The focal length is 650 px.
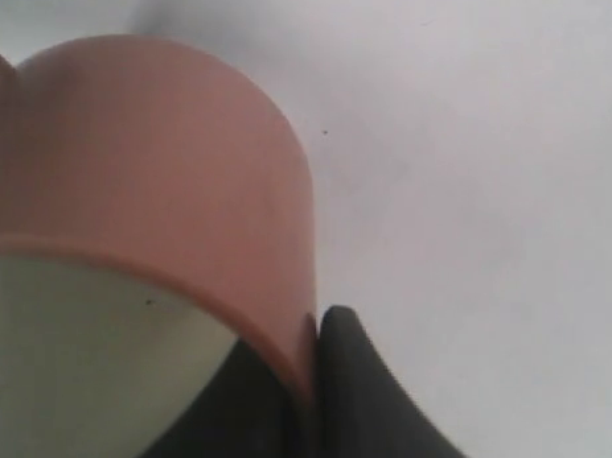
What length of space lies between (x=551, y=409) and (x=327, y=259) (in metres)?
0.092

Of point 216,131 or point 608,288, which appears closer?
point 216,131

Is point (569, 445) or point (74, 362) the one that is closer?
point (74, 362)

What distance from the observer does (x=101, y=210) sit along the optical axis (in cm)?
8.5

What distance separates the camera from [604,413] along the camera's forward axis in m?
0.219

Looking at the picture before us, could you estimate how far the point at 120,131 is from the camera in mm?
102

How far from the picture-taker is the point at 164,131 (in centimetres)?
10.8

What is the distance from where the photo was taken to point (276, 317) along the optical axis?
0.316ft

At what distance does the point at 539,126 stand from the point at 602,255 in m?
0.047

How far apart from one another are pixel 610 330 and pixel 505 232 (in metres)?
0.049

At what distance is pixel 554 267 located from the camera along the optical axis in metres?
0.204

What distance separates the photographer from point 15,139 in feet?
0.317

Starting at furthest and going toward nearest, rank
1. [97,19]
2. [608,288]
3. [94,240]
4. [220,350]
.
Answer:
[608,288], [97,19], [220,350], [94,240]

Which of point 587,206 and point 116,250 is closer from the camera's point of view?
point 116,250

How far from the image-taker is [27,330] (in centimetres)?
13.4

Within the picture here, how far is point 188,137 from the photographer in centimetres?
11.1

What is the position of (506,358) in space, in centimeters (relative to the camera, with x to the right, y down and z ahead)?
(6.5, 4.2, 21.2)

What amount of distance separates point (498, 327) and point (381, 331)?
0.123ft

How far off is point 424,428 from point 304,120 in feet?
0.384

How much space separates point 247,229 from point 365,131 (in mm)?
94

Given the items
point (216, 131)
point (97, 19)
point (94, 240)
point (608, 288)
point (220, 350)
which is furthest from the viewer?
point (608, 288)

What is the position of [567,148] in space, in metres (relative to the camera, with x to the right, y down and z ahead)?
(0.078, -0.024, 0.194)

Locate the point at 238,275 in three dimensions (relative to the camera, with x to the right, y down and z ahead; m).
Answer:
(-0.010, 0.007, 0.093)
